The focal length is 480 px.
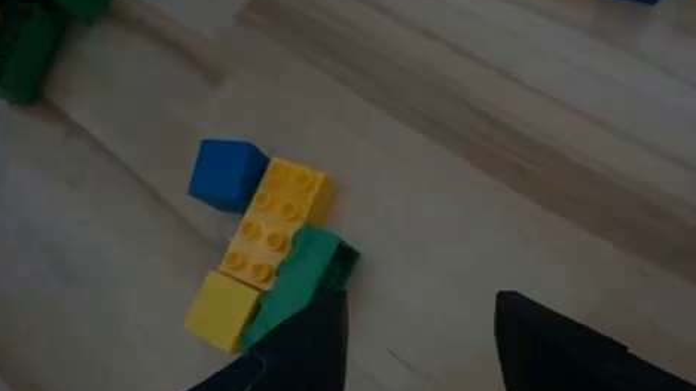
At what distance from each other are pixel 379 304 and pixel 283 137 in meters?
0.11

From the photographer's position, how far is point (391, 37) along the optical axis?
27.8cm

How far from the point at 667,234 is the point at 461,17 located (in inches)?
6.06

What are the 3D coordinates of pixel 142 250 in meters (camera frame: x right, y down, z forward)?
(-0.118, 0.032, 0.283)

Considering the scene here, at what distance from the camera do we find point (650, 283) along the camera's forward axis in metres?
0.20

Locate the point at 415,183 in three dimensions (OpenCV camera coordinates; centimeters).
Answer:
(3.5, -0.6, 24.5)

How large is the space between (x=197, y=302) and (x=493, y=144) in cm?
16.2

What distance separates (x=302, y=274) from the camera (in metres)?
0.21

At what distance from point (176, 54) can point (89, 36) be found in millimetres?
79

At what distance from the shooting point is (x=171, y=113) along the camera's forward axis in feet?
1.01

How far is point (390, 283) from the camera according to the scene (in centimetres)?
23.1

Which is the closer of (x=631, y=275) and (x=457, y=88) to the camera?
(x=631, y=275)

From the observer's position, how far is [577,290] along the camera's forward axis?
20.4 centimetres

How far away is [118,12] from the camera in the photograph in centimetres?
35.4

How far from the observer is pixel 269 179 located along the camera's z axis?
0.809 ft

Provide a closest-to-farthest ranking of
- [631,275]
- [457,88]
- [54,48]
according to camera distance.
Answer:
[631,275], [457,88], [54,48]

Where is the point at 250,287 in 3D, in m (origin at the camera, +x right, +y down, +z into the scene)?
(-0.044, 0.043, 0.223)

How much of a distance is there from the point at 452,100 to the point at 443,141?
2.4cm

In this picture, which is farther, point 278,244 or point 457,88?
point 457,88

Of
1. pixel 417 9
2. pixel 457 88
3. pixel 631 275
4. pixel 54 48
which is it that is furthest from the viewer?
pixel 54 48

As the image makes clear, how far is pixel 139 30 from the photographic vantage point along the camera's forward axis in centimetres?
34.2

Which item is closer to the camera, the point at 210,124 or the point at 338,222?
the point at 338,222

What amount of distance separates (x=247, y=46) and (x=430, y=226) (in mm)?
165
